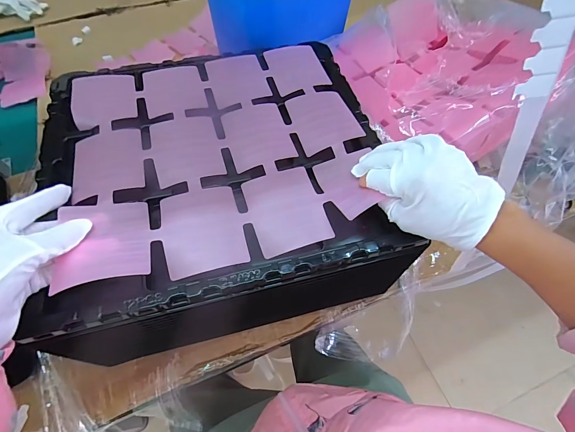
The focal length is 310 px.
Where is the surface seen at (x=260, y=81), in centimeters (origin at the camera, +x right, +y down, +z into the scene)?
(-3.5, -17.6, 40.7)

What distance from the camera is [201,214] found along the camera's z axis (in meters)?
0.301

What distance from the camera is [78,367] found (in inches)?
14.50

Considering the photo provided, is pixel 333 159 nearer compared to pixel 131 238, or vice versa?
pixel 131 238

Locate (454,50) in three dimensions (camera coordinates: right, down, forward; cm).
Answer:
(28.4, -28.3, 53.1)

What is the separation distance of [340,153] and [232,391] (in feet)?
1.537

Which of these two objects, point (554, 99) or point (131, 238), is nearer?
point (131, 238)

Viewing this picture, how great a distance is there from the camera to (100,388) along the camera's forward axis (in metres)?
0.359

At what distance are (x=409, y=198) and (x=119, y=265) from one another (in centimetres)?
24.2

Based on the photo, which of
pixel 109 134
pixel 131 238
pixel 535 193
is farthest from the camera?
pixel 535 193

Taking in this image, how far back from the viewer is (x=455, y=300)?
1.110 meters

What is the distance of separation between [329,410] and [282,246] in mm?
224

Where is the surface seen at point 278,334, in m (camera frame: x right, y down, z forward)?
(-0.012, 0.152, 0.400)

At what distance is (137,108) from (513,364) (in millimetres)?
1206

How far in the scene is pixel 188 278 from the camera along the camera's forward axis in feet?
0.893

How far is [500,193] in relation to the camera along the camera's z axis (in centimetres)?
25.8

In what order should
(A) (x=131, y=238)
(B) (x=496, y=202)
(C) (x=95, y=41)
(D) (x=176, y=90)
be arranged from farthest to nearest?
(C) (x=95, y=41) > (D) (x=176, y=90) > (A) (x=131, y=238) > (B) (x=496, y=202)

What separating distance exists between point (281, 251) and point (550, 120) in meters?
0.493

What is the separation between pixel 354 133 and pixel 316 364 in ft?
1.457

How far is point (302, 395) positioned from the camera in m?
0.418

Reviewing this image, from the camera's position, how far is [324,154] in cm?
34.5

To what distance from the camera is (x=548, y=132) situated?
484mm

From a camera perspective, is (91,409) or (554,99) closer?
(91,409)
